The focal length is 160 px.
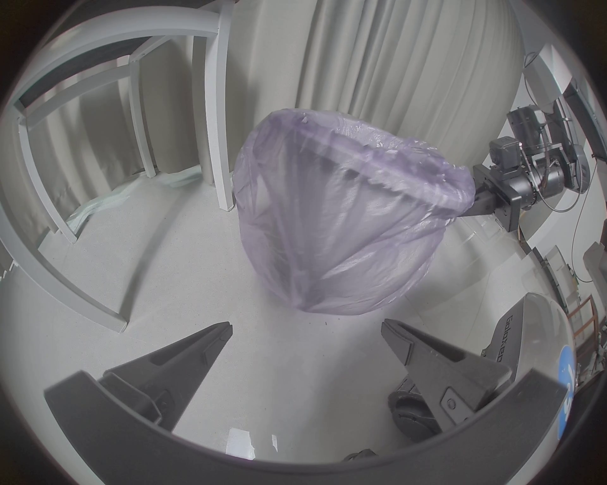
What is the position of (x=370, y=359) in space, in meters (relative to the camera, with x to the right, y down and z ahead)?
(0.111, 0.193, 0.222)

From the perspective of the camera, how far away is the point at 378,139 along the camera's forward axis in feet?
0.777

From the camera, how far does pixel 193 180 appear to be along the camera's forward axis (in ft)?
1.423

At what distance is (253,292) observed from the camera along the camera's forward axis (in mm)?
262

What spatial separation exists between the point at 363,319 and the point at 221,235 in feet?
1.065

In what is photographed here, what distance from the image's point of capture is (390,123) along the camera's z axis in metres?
0.583

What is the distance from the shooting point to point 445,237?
0.518m

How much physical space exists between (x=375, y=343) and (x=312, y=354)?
0.373ft

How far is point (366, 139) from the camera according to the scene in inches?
9.58

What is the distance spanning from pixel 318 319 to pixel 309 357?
63 millimetres

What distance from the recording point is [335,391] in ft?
0.610

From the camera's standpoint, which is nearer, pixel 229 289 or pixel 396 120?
pixel 229 289

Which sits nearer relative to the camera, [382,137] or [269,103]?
[382,137]

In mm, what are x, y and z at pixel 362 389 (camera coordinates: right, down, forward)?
(90, 225, 189)

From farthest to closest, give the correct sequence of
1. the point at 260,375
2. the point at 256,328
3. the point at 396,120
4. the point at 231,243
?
the point at 396,120 → the point at 231,243 → the point at 256,328 → the point at 260,375

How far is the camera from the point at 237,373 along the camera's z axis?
183 mm

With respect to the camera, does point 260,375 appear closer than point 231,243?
Yes

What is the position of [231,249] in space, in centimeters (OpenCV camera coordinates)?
(-14.1, 1.4, 30.6)

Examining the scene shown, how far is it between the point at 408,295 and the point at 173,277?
0.489 metres

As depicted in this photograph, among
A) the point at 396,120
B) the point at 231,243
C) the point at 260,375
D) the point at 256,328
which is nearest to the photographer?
the point at 260,375

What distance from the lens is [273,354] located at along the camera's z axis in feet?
0.689

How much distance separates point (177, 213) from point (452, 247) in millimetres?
892

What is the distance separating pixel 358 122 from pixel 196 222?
38.9 cm
